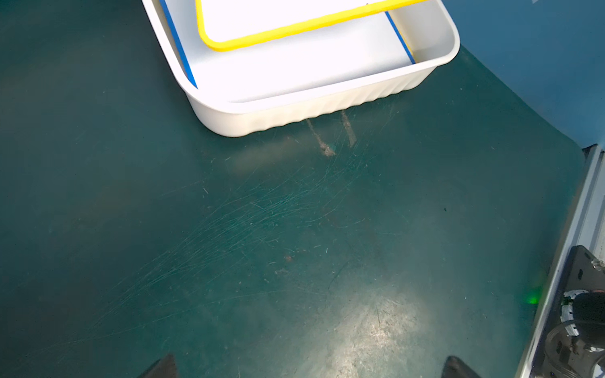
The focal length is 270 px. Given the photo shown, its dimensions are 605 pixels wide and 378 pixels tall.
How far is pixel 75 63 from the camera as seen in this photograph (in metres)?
0.29

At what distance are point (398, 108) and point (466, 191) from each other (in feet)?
0.46

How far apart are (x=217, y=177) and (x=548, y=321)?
16.92 inches

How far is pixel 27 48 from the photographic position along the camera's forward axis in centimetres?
28.2

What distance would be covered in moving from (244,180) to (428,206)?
0.747 feet

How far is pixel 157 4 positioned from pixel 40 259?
0.27m

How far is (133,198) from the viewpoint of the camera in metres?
0.26

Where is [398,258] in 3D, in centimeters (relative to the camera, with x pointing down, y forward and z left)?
(7.5, 30.5, -11.0)

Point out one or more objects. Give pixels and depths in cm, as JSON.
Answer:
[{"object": "blue board", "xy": [302, 64], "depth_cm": 34.1}]

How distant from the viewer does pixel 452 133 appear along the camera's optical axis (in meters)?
0.39

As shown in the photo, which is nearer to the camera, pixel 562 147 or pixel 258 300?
pixel 258 300

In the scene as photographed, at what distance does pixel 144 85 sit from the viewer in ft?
0.98

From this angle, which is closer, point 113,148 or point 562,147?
point 113,148

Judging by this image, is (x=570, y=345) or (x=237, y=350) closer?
(x=237, y=350)

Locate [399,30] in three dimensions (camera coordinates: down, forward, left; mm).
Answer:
(-215, 407, -142)

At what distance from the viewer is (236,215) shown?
27.7 centimetres

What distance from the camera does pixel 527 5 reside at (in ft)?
1.33

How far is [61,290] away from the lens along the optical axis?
0.22m
